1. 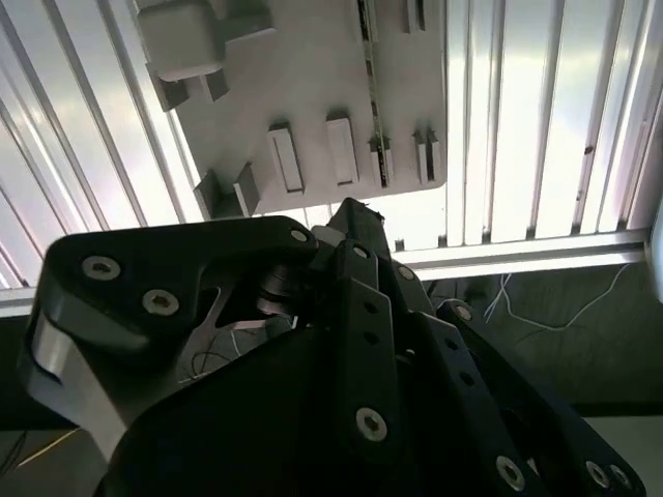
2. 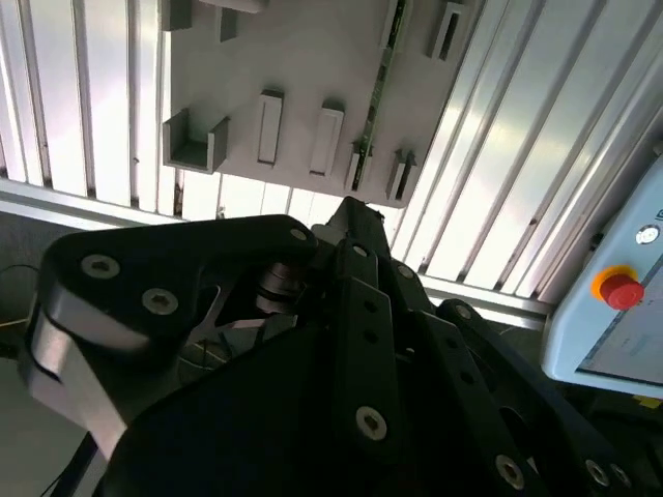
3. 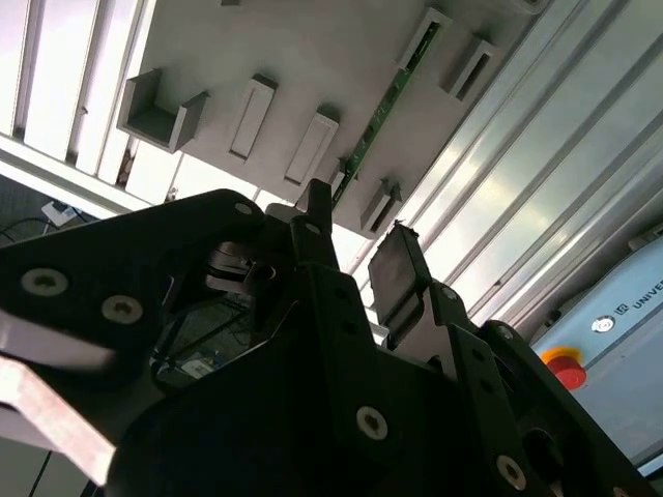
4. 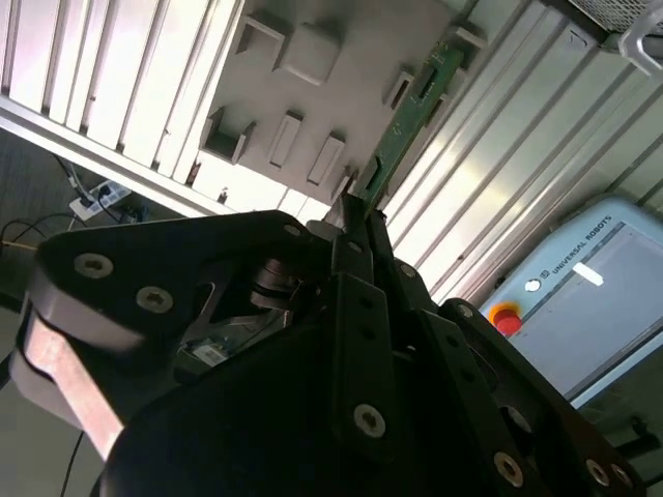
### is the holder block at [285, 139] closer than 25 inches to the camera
yes

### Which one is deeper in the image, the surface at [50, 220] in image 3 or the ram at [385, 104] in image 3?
Farther: the surface at [50, 220] in image 3

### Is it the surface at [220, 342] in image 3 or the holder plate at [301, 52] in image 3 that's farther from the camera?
It's the surface at [220, 342] in image 3.

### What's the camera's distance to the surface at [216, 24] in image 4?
Maybe 14.6 inches.

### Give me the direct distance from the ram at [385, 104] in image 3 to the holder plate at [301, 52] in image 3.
Approximately 2.5 inches.

